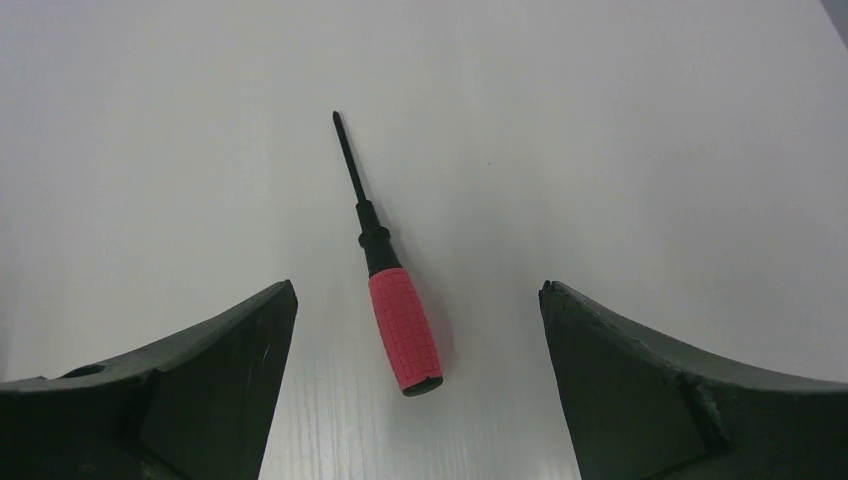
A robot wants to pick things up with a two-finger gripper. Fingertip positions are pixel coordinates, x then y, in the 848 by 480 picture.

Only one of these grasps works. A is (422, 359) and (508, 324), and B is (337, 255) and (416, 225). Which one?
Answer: B

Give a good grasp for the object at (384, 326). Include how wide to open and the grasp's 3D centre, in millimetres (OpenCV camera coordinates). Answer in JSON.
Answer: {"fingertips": [[352, 293], [431, 261]], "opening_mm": 42, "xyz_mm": [-15, 18, 209]}

